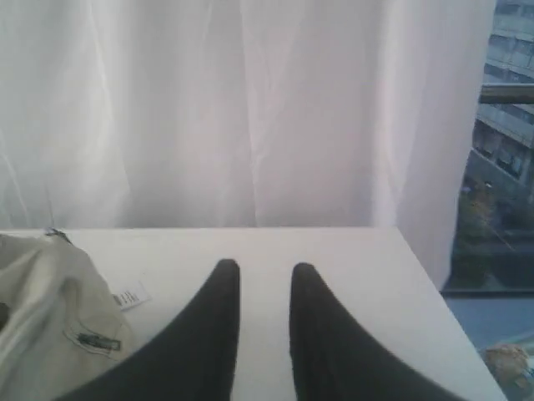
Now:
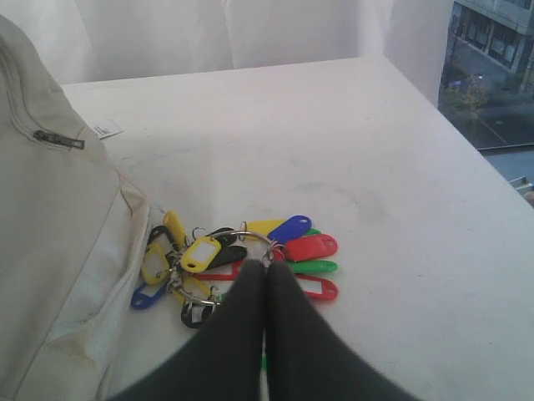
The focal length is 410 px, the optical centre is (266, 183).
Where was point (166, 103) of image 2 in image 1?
[192, 263]
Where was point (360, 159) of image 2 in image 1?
hidden
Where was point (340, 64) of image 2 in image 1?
[355, 233]
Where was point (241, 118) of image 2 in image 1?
[262, 292]
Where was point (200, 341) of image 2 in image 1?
on the gripper
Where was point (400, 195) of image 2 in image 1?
out of view
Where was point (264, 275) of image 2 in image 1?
on the gripper
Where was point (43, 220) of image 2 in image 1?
out of view
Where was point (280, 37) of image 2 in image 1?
[301, 196]
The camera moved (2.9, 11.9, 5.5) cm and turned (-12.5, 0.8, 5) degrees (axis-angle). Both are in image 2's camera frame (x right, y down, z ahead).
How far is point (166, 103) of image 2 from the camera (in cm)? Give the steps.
Match in image 1: (192, 263)
Lens distortion: small
Corrected for the turn = (192, 263) rotated by (12.5, -0.8, -5) degrees = (191, 179)
Shift in y = 179 - 103 = 76 px
Pixels from centre = 179 - 183 = -4 px
Depth = (focal length * move down - pixels from centre * move ahead) / shift = (410 * 11.9 - (-4) * 5.5) / 76 = (4879 - (-22)) / 76 = 4901 / 76 = 64.5 cm
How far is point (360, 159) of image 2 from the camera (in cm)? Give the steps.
Match in image 1: hidden, so can't triangulate
Depth by eye ≈ 46.8 cm
